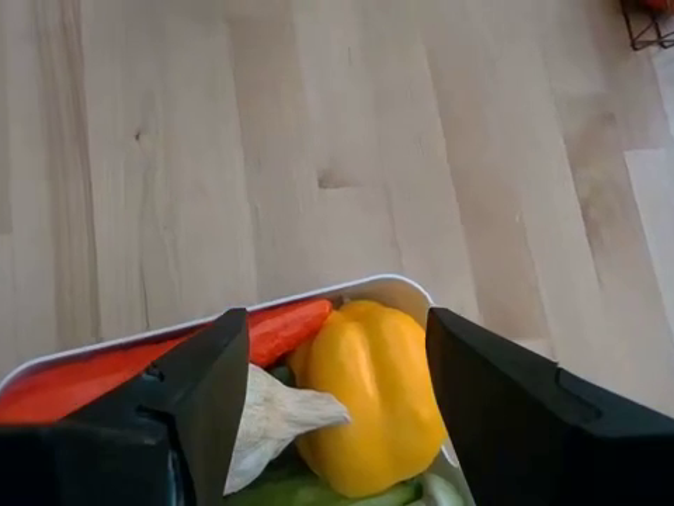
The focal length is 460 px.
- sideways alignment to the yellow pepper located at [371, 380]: Right by 19 millimeters.
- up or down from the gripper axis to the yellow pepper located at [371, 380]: Down.
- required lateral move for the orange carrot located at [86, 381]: Left.
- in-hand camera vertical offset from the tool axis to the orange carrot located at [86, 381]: Down by 53 millimeters.
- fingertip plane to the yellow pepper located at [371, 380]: 65 millimeters.
